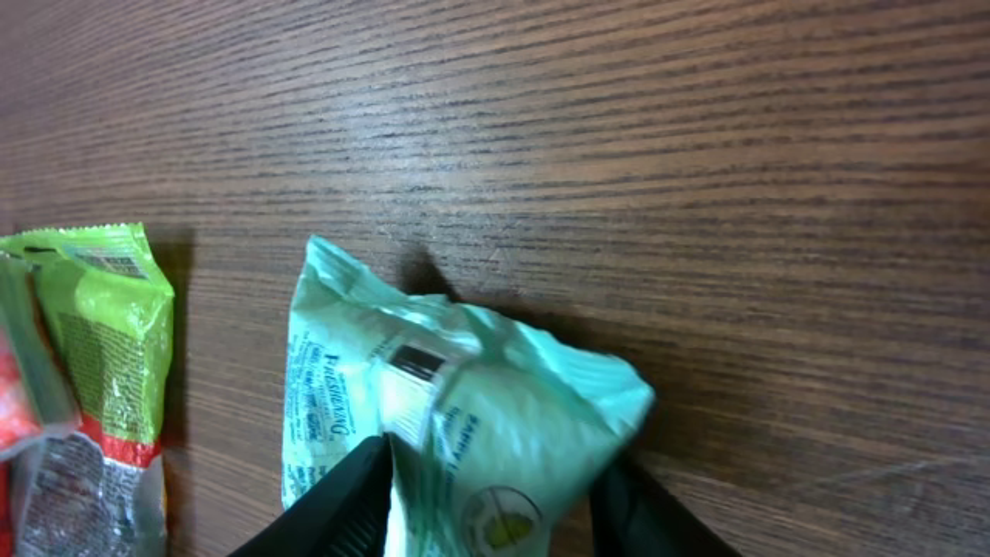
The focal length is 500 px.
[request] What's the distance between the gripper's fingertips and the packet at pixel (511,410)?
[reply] 0.7 inches in a straight line.
